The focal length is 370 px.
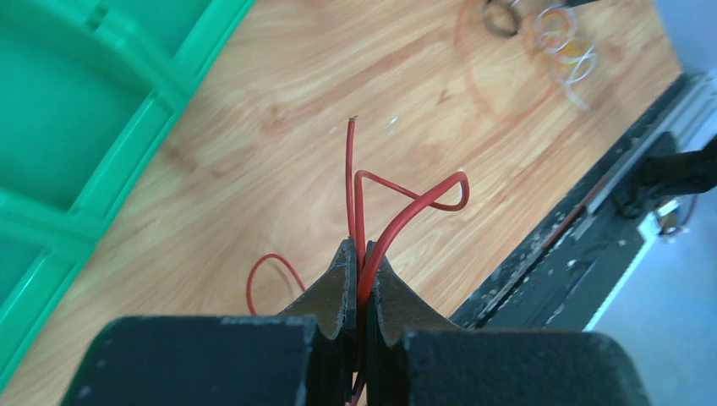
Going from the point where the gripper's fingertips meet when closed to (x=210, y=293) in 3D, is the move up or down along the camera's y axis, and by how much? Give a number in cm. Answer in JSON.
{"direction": "down", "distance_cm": 5.5}

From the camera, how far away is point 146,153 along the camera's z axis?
0.26 metres

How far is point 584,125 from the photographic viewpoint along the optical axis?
524mm

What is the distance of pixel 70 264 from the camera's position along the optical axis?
236 mm

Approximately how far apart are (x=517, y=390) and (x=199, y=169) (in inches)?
12.51

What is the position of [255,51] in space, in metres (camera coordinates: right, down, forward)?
(-0.100, -0.142, 0.333)

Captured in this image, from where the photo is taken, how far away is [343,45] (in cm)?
37.1

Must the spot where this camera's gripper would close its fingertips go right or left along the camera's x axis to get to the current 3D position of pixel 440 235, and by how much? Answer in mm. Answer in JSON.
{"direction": "right", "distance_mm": 84}

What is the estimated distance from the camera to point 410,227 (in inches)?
15.27

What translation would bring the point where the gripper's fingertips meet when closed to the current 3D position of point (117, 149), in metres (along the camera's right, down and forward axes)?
(-0.165, -0.056, 0.094)

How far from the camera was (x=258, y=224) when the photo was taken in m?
0.32

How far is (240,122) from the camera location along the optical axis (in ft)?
1.06

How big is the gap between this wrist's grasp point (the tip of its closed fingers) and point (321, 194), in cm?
20.6

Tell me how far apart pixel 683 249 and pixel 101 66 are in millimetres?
813

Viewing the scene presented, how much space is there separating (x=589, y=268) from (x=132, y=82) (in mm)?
558

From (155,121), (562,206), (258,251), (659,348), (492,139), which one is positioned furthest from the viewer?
(659,348)

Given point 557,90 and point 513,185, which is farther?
point 557,90

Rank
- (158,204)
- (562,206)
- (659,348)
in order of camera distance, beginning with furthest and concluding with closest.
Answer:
1. (659,348)
2. (562,206)
3. (158,204)

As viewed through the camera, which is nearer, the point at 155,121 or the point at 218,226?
the point at 155,121

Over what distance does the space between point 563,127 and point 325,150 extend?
353 mm

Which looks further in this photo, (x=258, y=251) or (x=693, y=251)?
(x=693, y=251)

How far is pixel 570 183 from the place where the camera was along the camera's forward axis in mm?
502

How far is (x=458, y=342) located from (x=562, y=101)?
569 mm

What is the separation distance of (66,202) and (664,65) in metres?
0.86

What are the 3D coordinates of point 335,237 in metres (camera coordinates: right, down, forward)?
(-0.029, 0.030, 0.352)

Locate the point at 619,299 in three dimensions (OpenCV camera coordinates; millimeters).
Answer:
(364, 133, 518)

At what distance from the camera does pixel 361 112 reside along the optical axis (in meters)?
0.37
